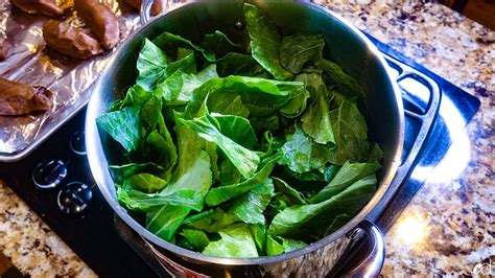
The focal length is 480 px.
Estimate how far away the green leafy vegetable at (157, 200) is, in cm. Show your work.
Opposite edges: (117, 198), (203, 201)
Physical size ≈ 12.0 cm
Size in pixels = √((203 - 117)² + (201 - 198)²) = 86 px
Depth = focal length × physical size / size in pixels = 480 × 12.0 / 86 = 67.0 cm
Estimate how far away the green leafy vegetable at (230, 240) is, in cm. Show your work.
Opposite edges: (202, 251), (256, 248)
Physical size ≈ 7.6 cm
Size in pixels = √((256 - 202)² + (251 - 248)²) = 54 px
Depth = focal length × physical size / size in pixels = 480 × 7.6 / 54 = 67.6 cm
